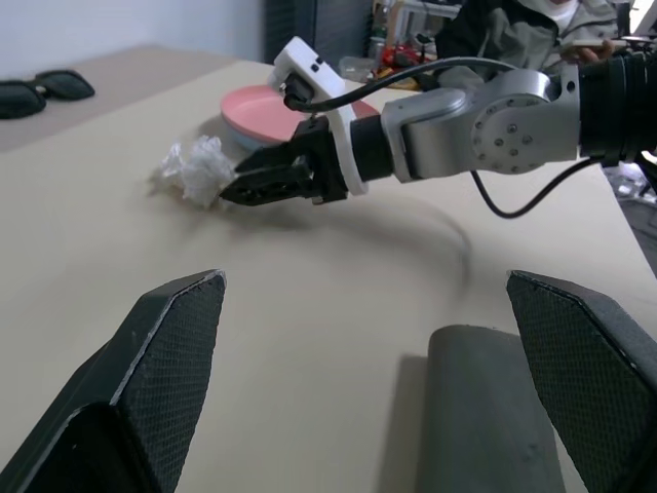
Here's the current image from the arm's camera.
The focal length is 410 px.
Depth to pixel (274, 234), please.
around 32.4 cm
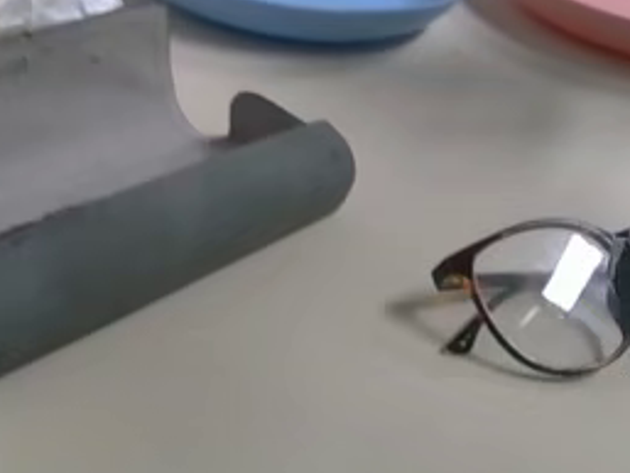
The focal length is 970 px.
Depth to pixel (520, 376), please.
around 29.0 cm
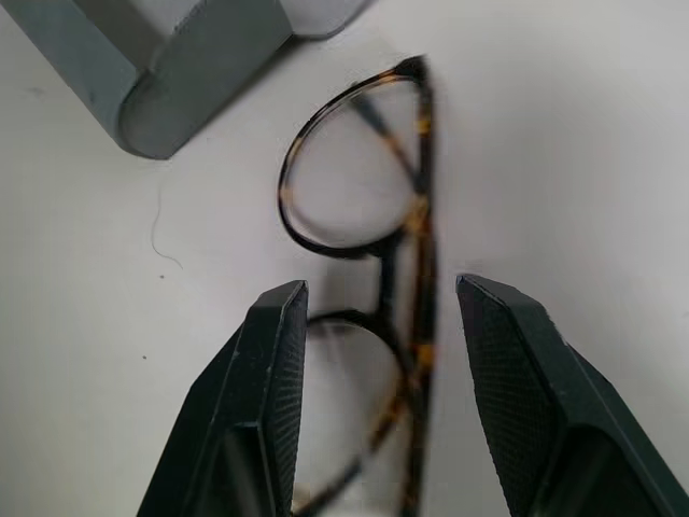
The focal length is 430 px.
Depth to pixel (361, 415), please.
around 11.8 cm
